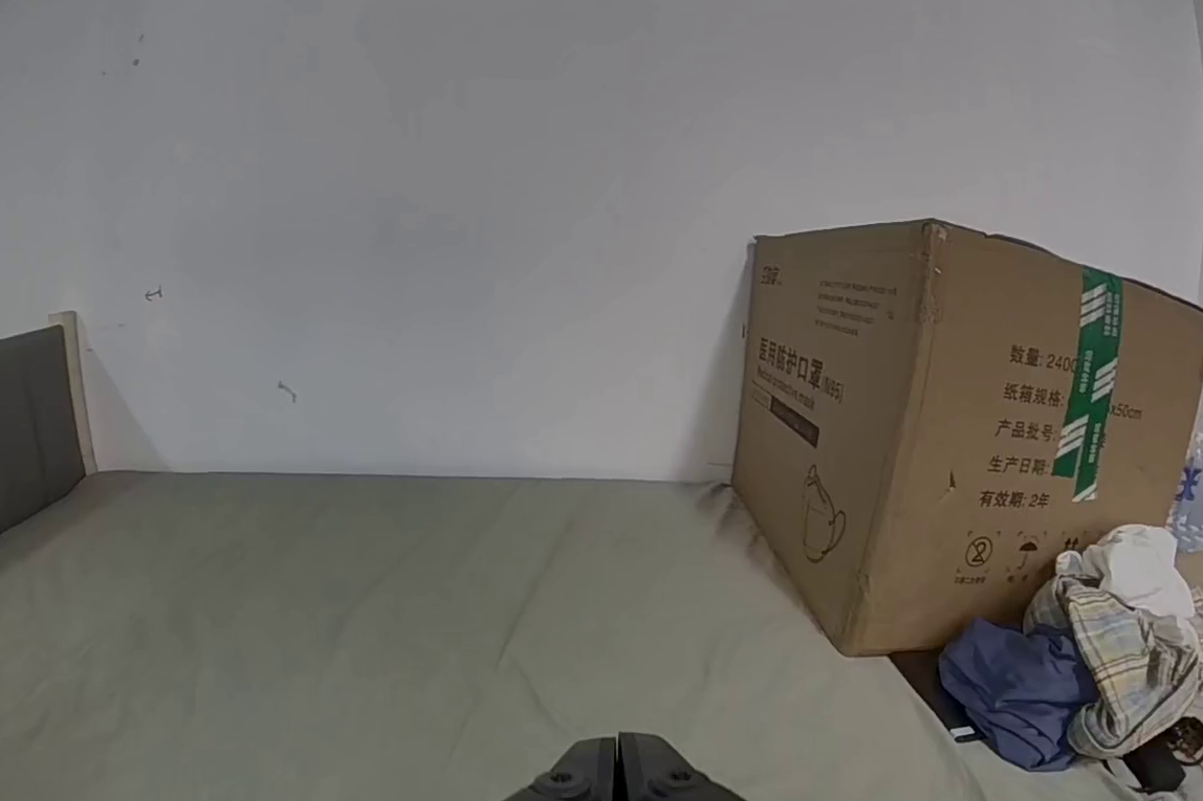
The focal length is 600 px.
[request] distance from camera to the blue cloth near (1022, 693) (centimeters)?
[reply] 50.7cm
